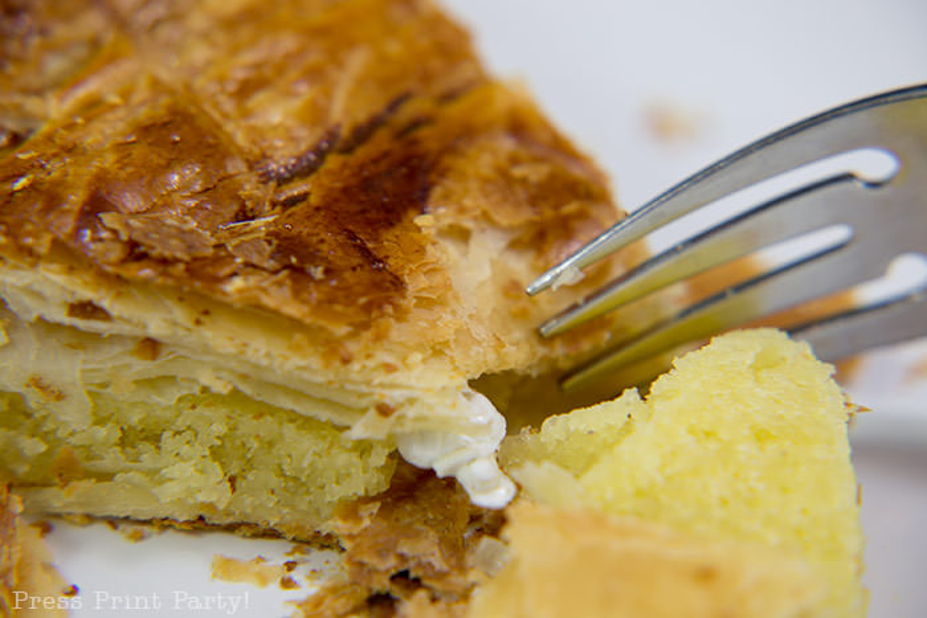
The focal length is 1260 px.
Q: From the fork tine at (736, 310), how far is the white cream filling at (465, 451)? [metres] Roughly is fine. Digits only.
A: 0.04
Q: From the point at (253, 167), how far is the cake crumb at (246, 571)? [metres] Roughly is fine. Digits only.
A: 0.04
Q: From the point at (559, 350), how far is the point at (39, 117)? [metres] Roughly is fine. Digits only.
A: 0.06
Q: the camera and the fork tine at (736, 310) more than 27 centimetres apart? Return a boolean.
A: false
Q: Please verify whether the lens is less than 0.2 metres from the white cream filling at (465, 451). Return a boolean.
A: true
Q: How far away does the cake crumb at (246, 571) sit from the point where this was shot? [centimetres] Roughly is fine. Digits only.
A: 13
